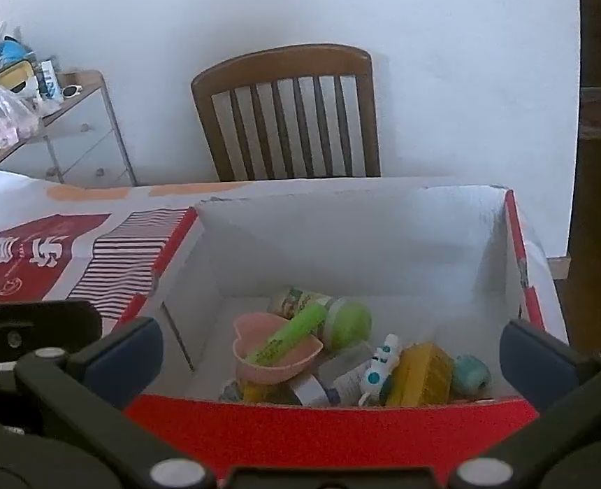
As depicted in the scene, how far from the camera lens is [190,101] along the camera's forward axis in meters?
1.377

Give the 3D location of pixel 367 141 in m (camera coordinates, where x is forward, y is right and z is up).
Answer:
(1.292, 0.170, 0.259)

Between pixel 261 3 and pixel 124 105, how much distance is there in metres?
0.517

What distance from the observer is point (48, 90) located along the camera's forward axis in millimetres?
1217

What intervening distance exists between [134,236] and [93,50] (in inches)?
38.54

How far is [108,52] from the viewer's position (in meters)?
1.336

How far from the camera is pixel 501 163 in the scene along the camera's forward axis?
1.312 meters

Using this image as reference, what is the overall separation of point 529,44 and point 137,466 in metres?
1.301

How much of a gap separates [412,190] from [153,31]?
1.120 m

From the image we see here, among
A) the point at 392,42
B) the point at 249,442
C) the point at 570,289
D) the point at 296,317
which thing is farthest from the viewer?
the point at 570,289

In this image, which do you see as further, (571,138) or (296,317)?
(571,138)

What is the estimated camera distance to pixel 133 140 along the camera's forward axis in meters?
1.489

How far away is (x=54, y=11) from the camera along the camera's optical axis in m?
1.286

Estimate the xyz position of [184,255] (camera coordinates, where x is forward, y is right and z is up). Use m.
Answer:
(0.440, -0.099, -0.010)

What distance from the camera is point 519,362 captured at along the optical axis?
0.110 meters

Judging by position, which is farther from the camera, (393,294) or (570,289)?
(570,289)

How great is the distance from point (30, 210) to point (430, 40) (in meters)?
0.958

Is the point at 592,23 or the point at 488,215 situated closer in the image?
the point at 488,215

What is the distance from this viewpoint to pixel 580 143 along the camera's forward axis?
213.7 cm

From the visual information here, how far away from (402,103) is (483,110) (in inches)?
8.25

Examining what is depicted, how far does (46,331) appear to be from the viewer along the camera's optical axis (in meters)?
0.164

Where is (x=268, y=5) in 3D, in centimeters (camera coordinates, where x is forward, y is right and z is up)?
(118.5, -8.7, 58.5)

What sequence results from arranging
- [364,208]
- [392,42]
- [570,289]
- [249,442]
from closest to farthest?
[249,442] < [364,208] < [392,42] < [570,289]
